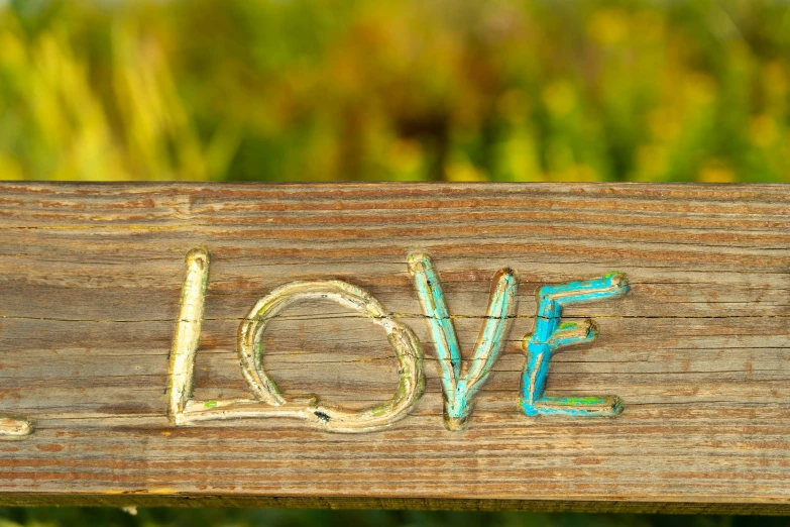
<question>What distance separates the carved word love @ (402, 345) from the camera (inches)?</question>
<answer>I'd estimate 12 inches.</answer>
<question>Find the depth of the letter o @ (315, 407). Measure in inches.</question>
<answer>Around 12 inches.</answer>
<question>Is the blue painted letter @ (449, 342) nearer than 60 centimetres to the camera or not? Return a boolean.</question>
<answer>true</answer>
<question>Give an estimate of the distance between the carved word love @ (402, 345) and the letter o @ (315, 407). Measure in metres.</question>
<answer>Around 0.03 metres, point to point.</answer>
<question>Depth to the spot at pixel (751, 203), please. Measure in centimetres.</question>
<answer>Roughly 31 centimetres.</answer>
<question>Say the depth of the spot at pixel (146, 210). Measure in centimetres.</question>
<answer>The spot at pixel (146, 210) sits about 31 centimetres away.</answer>
